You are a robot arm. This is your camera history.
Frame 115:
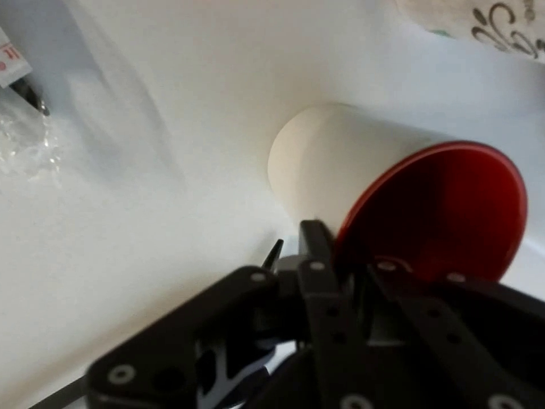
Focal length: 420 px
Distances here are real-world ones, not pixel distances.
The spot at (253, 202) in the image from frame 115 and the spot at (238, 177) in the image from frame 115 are 0.8 inches apart.
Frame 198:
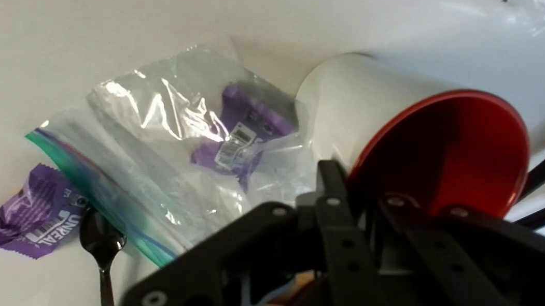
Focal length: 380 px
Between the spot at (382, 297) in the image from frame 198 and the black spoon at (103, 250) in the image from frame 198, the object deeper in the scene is the black spoon at (103, 250) in the image from frame 198.
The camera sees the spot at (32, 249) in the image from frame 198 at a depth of 9.8 inches.
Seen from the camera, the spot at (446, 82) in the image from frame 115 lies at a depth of 10.3 inches.
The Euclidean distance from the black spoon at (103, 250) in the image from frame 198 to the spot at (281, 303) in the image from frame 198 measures 7.5 inches.
